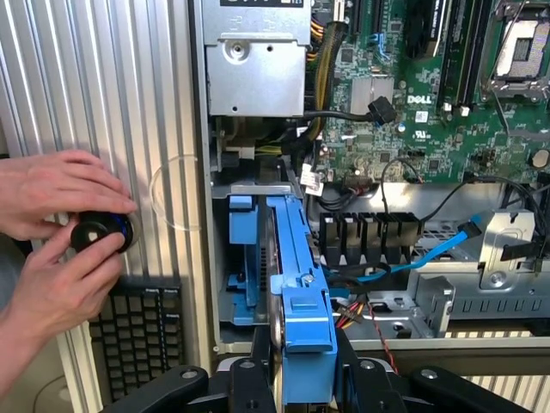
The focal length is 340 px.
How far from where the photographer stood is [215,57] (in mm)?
213

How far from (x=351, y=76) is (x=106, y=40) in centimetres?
26.6

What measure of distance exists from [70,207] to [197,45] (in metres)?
0.243

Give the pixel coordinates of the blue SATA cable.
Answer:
(405,268)

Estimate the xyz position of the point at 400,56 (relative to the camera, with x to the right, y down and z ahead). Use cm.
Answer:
(13.2, -16.2, 35.2)

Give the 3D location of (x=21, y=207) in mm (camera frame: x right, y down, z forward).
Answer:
(-259, -3, 343)

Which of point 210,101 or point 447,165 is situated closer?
point 210,101

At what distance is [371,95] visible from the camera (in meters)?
0.356

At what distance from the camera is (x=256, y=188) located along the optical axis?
252 millimetres

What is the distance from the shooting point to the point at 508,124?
375 mm

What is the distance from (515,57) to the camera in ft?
1.158

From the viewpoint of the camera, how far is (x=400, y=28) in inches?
13.52

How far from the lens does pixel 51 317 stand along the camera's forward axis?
13.76 inches

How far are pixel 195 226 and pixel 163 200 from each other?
0.167ft

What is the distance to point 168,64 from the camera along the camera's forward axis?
373mm

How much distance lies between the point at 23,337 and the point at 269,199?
1.001 ft

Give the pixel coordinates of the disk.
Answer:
(301, 292)

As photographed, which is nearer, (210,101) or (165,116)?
(210,101)

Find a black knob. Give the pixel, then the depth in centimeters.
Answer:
(101,233), 37.7 centimeters
